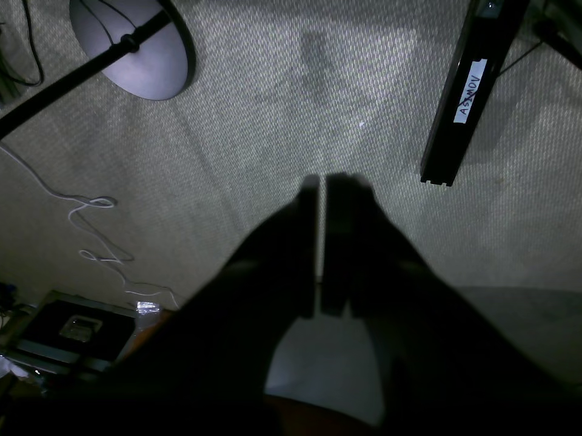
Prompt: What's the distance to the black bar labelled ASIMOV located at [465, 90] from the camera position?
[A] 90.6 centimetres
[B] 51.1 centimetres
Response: [B] 51.1 centimetres

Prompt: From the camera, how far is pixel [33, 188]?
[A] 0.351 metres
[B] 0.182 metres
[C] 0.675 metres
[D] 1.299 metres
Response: [D] 1.299 metres

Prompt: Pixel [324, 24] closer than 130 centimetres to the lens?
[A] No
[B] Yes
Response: [B] Yes

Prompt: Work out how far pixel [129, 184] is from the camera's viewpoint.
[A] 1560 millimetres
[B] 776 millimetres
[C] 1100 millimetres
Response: [C] 1100 millimetres

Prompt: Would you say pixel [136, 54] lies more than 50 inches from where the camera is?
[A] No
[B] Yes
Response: [A] No

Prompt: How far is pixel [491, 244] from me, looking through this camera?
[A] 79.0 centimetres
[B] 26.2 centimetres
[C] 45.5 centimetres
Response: [A] 79.0 centimetres

